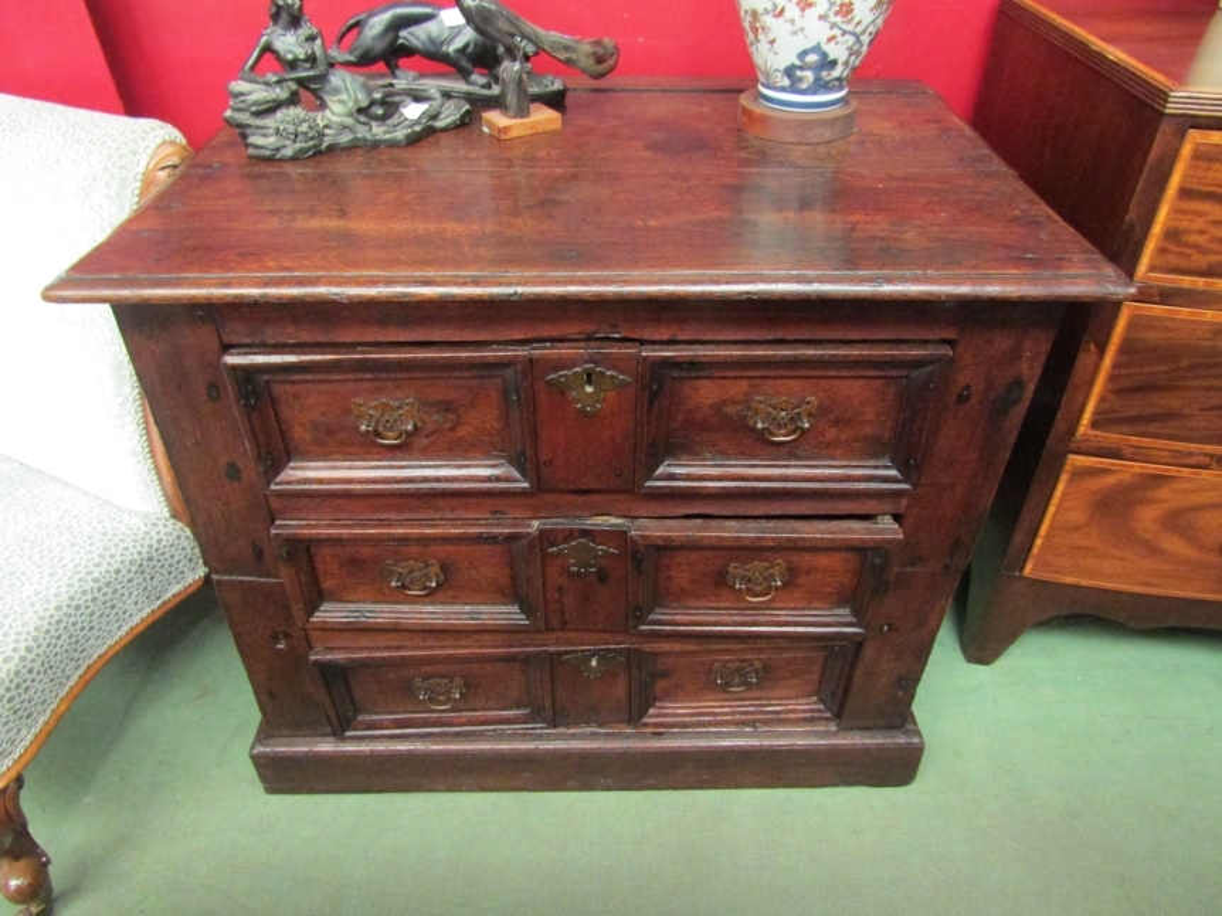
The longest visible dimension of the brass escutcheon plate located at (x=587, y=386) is 7.7 cm.
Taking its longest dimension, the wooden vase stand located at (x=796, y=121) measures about 12.3 cm.
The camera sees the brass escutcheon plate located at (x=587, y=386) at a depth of 101.6 cm.
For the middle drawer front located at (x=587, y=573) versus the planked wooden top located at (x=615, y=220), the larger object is the planked wooden top.
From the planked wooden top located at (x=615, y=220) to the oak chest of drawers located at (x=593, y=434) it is 19.5 cm.
